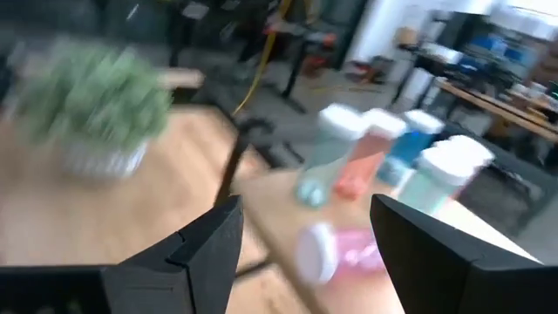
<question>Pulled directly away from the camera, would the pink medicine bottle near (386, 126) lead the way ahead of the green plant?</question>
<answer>no</answer>
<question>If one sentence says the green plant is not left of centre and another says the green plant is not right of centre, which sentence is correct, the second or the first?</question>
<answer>the second</answer>
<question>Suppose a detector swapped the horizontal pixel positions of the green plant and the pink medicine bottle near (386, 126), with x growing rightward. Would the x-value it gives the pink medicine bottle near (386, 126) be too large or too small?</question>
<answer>too small</answer>
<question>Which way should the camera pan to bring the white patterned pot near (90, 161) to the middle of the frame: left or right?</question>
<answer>left</answer>
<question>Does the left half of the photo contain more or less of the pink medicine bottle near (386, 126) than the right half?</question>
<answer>less</answer>
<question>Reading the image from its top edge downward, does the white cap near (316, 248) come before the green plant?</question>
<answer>no</answer>
